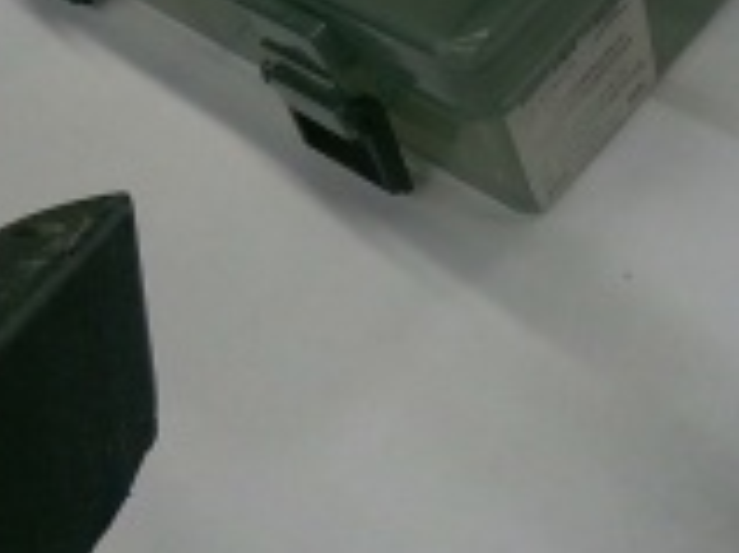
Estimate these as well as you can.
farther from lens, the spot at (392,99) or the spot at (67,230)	spot at (392,99)
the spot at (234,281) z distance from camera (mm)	200
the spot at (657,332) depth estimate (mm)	162
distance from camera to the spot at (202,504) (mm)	177
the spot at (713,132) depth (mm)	179
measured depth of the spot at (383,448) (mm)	169
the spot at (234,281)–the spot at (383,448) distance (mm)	50
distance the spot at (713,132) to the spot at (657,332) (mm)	42
